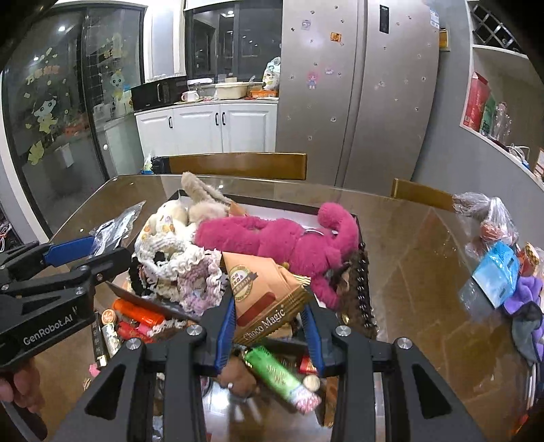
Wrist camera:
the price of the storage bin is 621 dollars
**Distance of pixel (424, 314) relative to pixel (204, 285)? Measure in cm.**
Just about 29.7 cm.

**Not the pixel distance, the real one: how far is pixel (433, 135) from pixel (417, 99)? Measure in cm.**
Straight line: 23.9 cm.

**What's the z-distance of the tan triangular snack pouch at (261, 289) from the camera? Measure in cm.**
That's 9.9 cm.

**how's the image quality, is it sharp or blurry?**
it's fairly sharp and evenly lit, with some reflections on the shiny tabletop.

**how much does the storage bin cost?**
the storage bin costs 621 dollars.

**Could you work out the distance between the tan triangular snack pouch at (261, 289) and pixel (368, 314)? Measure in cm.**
roughly 12.8 cm

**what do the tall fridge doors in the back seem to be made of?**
silvery metal

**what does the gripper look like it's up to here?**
handling a snack packet over a table

